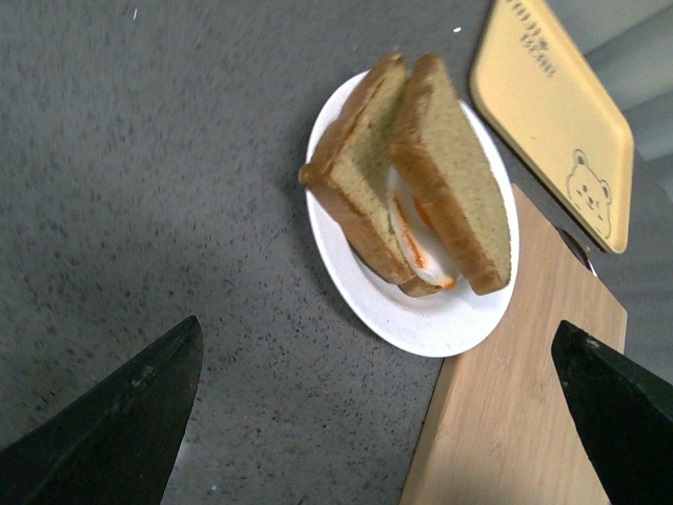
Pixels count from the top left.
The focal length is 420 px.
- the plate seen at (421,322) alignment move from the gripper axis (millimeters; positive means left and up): -45, -105
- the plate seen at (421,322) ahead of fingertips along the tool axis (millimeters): 137
